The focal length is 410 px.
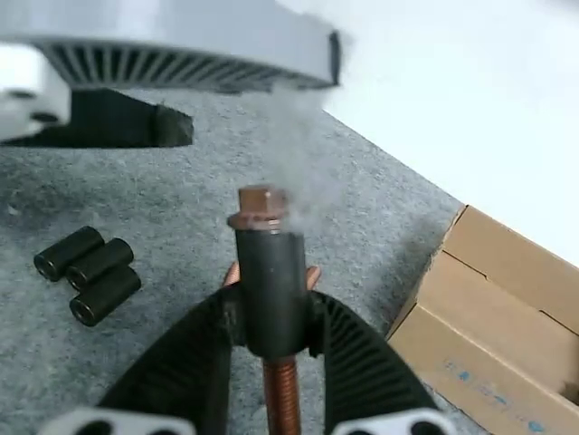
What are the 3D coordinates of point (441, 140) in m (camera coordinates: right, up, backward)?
(0.159, 0.086, -0.457)

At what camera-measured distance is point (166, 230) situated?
11.20 inches

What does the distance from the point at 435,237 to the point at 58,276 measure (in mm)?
310

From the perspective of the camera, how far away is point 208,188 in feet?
1.094

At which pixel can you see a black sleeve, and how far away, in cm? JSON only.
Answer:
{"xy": [271, 271], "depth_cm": 11.1}

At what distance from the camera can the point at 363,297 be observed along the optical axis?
0.296 m

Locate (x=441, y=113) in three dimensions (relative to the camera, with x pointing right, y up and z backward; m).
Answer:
(0.155, 0.114, -0.448)

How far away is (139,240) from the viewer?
26.9cm

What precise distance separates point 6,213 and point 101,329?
0.341 ft

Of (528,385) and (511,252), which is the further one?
(511,252)

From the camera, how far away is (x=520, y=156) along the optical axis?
0.416 metres

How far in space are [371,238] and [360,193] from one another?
0.216 feet

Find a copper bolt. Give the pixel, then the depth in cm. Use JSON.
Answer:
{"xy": [260, 207], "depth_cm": 11.3}

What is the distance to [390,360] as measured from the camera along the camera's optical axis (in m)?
0.094

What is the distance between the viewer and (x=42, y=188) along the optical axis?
0.906 feet

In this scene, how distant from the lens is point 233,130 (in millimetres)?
419

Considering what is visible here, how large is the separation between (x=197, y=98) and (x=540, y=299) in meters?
0.384

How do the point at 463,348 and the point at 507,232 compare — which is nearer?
the point at 463,348
